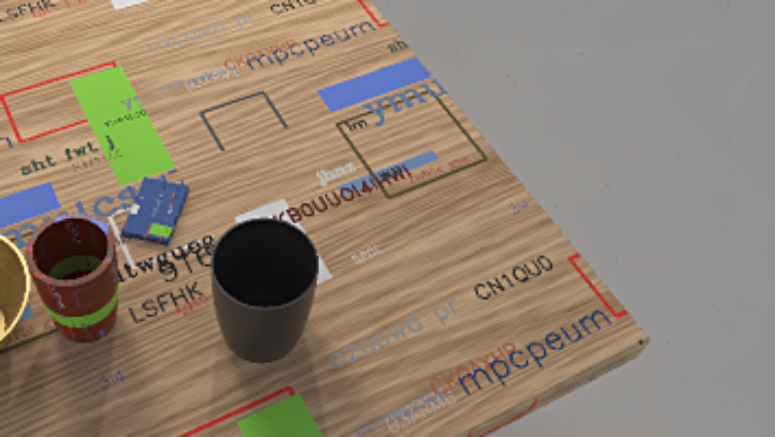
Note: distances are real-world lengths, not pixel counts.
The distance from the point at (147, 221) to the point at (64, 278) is 0.082 m.
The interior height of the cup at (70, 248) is 0.078 m.
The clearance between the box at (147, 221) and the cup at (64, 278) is 0.048 m.
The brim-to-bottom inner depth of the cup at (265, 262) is 0.076 m.
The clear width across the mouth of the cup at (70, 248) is 0.046 m.
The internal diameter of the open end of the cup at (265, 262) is 0.065 m.
